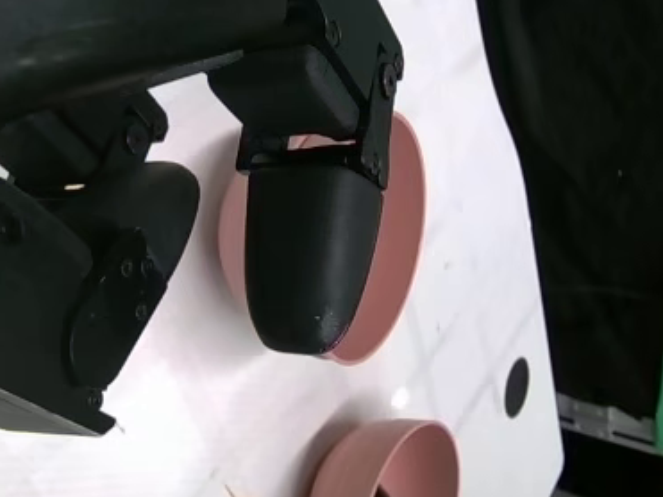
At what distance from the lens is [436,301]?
1.780 feet

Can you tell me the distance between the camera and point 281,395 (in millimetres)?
403

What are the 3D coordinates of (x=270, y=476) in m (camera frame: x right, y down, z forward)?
(-0.035, 0.128, 0.403)

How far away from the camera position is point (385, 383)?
0.50m

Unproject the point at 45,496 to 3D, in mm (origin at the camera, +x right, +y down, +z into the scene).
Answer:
(-116, 100, 285)

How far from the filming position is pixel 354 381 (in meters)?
0.46

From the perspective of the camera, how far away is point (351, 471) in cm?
39.7

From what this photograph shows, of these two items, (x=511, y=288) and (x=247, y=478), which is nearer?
(x=247, y=478)

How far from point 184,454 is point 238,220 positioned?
0.12 m

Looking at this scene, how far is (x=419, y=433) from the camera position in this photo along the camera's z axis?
440 millimetres

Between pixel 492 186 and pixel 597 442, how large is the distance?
3.204ft

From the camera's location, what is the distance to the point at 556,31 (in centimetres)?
88.1

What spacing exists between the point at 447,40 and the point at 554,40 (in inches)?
17.37

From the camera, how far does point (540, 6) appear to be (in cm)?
87.4

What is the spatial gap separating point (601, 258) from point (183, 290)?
0.82 meters

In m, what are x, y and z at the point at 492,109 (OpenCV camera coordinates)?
(0.132, -0.114, 0.584)

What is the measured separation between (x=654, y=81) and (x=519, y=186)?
343 mm

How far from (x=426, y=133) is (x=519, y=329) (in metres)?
0.27

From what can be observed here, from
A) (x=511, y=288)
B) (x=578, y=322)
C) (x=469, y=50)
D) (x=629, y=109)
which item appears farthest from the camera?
(x=578, y=322)

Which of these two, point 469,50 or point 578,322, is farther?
point 578,322

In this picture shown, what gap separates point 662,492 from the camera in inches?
53.22

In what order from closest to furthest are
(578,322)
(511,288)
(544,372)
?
(511,288), (544,372), (578,322)

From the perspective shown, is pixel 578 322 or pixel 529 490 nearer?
pixel 529 490
